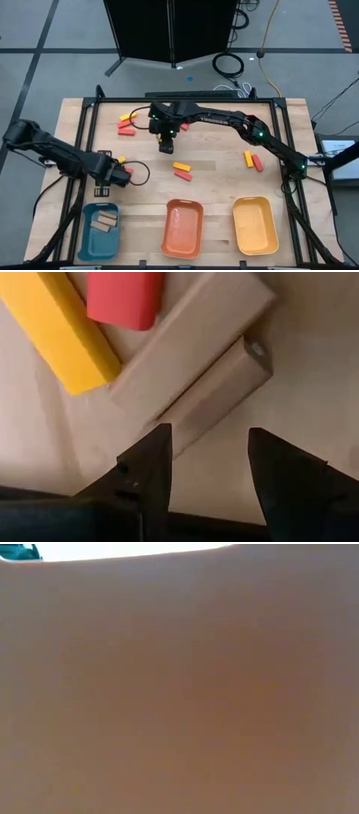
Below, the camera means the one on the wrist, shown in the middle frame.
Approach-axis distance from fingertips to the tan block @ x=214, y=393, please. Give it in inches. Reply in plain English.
0.6 inches.

